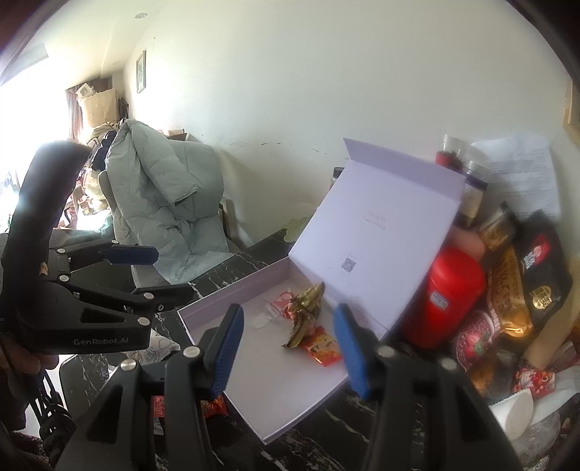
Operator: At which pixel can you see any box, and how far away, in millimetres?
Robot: (x=203, y=308), 331 millimetres
